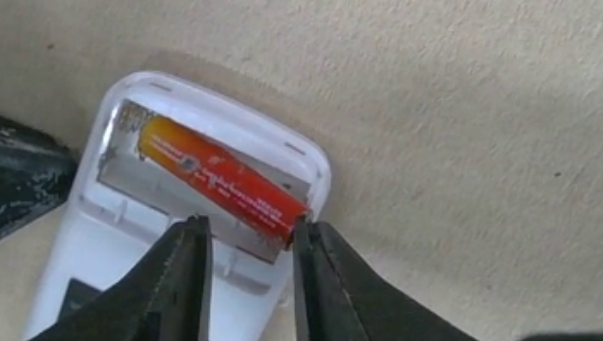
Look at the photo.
farther of pixel 197,40 and pixel 195,281: pixel 197,40
proximity winner pixel 100,326 vs pixel 307,192: pixel 100,326
nearer item, pixel 109,309 vs pixel 281,28: pixel 109,309
pixel 329,54 depth value (metres): 0.17
